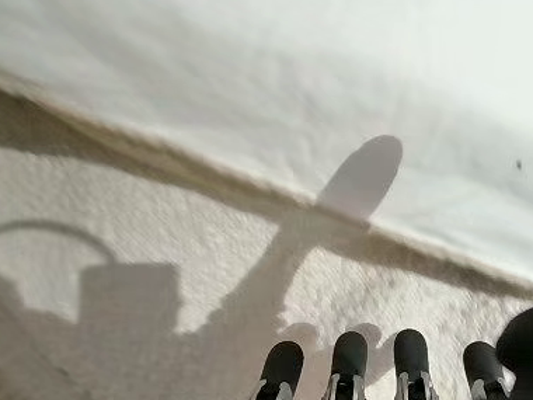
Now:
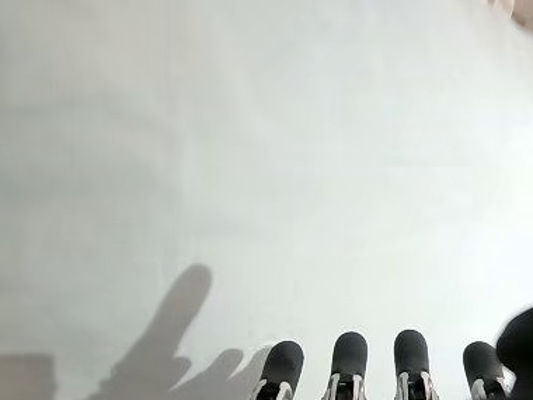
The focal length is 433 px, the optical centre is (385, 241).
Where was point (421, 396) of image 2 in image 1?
on the gripper
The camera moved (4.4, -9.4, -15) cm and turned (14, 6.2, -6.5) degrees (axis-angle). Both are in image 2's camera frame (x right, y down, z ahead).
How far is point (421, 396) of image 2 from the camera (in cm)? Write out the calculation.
Match in image 1: it moves with the camera, so can't triangulate
Depth ≈ 13.9 cm
